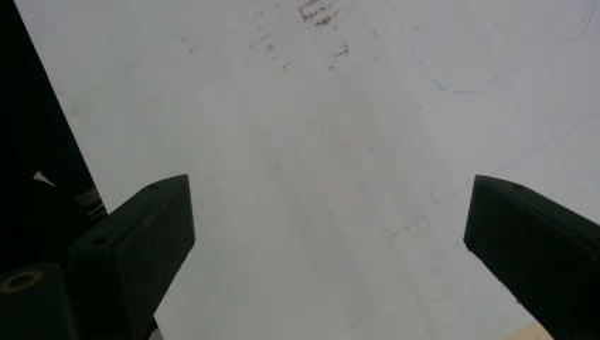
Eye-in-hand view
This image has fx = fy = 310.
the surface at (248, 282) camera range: 10in
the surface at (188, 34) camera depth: 11in
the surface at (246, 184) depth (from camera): 10in
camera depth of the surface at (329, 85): 11in
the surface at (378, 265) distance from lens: 10in
